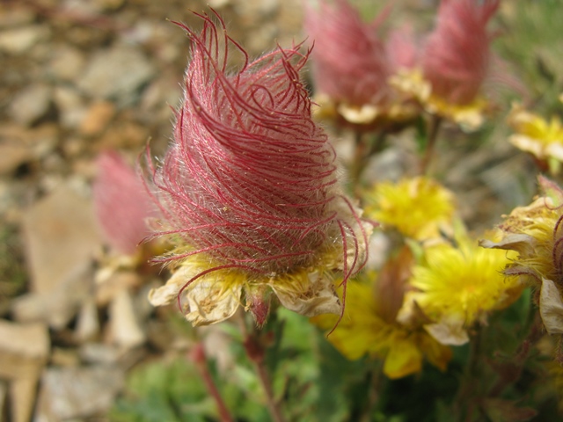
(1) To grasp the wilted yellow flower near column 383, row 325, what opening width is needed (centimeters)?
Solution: 2.3 cm or so.
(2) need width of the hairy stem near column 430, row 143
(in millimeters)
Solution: Best guess: 2 mm.
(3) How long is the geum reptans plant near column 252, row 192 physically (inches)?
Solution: Somewhere around 1.8 in.
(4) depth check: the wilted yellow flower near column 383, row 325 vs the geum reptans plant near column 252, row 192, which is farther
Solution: It's the wilted yellow flower.
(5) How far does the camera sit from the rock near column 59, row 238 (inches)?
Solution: Somewhere near 9.6 in.
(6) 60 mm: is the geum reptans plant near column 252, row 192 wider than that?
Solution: nope
